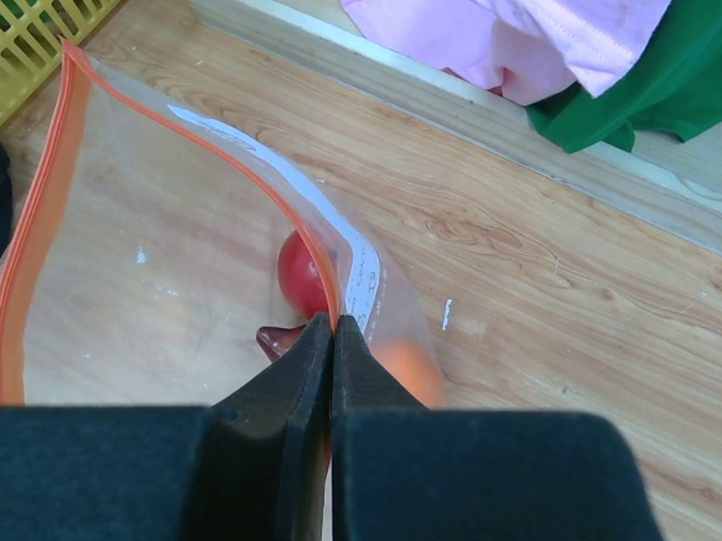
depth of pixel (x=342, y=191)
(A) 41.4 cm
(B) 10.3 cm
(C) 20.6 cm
A

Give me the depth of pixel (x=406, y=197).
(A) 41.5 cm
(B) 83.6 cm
A

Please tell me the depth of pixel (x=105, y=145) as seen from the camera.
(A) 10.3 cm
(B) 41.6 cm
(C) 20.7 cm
B

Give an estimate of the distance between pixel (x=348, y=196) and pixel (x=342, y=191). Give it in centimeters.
0.7 cm

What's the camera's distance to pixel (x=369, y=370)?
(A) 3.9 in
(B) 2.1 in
A

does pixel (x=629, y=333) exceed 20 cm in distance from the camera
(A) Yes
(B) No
A

